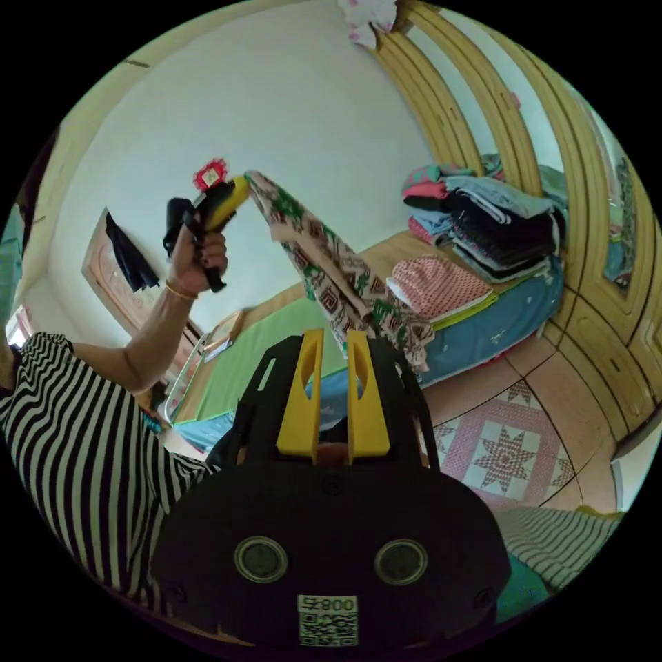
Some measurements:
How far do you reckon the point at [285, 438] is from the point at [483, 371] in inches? 51 inches
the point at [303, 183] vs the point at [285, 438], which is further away the point at [303, 183]
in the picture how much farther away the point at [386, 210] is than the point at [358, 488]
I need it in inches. 50 inches
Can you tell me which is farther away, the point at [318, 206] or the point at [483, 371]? the point at [318, 206]
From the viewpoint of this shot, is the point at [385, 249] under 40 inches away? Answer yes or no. no
